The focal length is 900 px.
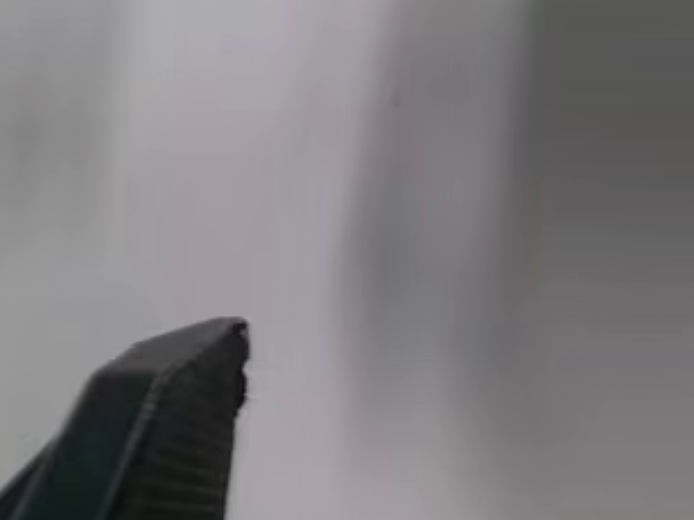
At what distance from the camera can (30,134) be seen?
0.248m

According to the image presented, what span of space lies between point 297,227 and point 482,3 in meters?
0.059

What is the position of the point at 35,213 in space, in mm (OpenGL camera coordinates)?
(-82, 12, -242)

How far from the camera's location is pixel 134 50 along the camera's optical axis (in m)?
0.227

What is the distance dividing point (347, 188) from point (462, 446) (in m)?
0.060

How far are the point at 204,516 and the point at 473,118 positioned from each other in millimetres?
110

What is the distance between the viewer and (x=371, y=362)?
17.2cm

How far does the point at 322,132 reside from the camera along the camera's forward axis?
0.625 feet

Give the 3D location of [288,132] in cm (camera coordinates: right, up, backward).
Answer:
(-1.2, 2.8, -19.6)

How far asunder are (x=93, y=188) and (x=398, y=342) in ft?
0.330

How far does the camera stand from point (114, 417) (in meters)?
0.071

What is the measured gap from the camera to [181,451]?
7.6 centimetres

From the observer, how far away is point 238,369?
98 mm

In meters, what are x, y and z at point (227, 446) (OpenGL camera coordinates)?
(-0.012, -0.019, -0.092)

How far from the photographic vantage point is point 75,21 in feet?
0.798

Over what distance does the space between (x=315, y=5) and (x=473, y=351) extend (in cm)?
8.6

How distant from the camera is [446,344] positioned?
0.163 meters
